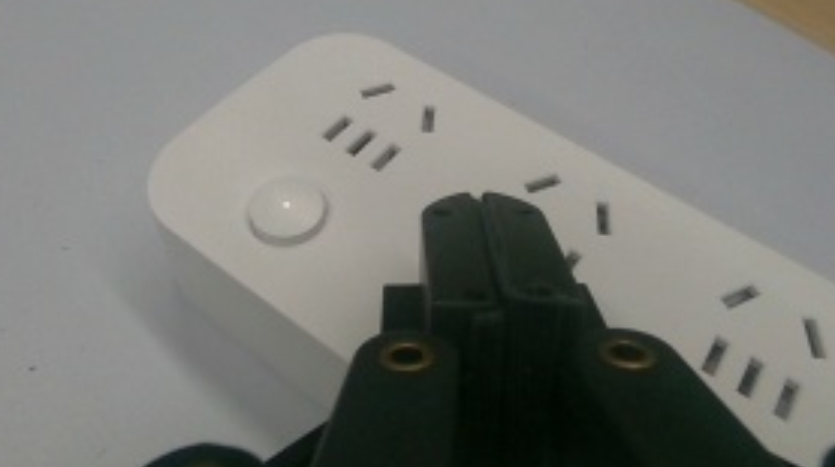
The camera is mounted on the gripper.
The round button wider than 3 cm? Return JSON.
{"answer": false}

answer left or right: which way must the round button move to be horizontally centred in the image? Return JSON.
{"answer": "right"}

